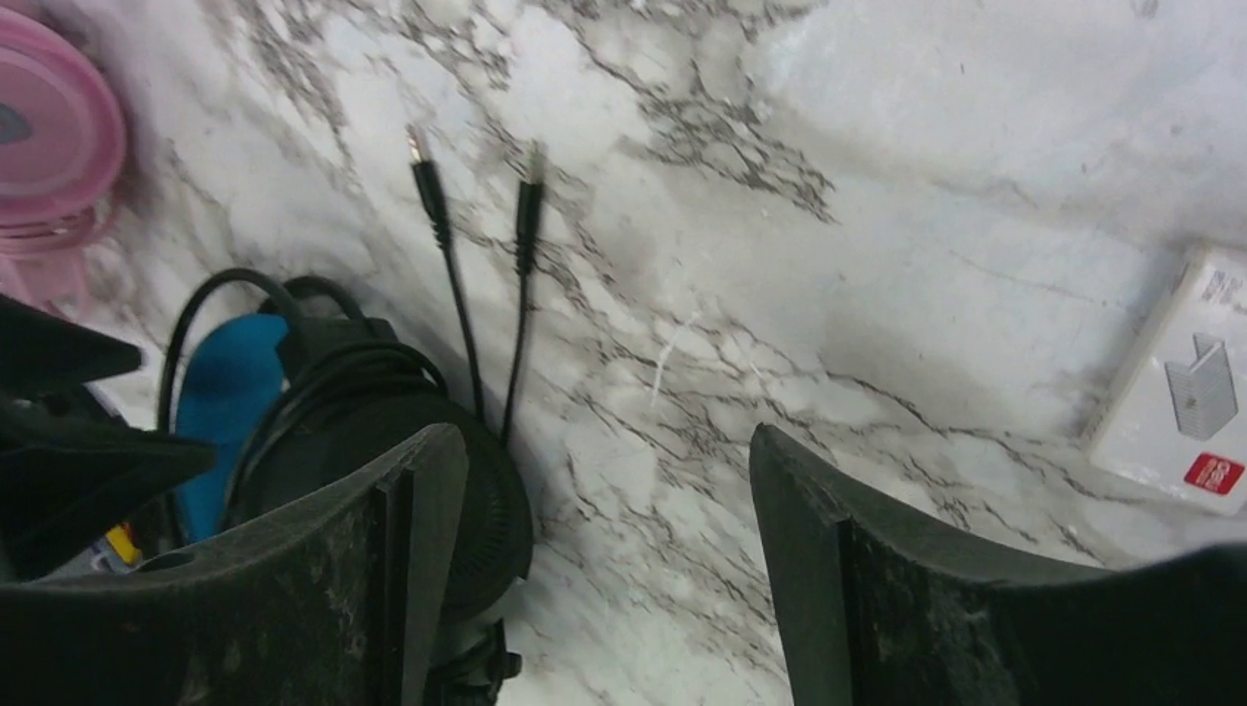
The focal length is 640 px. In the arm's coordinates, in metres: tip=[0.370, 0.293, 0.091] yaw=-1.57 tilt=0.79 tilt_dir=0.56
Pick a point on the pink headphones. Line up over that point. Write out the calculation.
Pink headphones: at (62, 128)
Where the gripper would land: (719, 368)
Error right in the picture ≈ -0.327 m
Error up in the picture ≈ 0.095 m
Picture right, in the arm's axes = (cos(yaw), sin(yaw)) = (cos(-1.57), sin(-1.57)) = (0.001, -1.000)
Picture up, in the arm's axes = (-sin(yaw), cos(yaw)) = (1.000, 0.001)
Move = error right × picture right + error up × picture up = -0.327 × (0.001, -1.000) + 0.095 × (1.000, 0.001) = (0.095, 0.327) m
New position = tip + move = (0.370, 0.293) + (0.095, 0.327) = (0.465, 0.620) m
Distance to move = √(0.095² + 0.327²) = 0.341 m
Lined up before the move (within 0.02 m)? 0.341 ≥ 0.02, so no
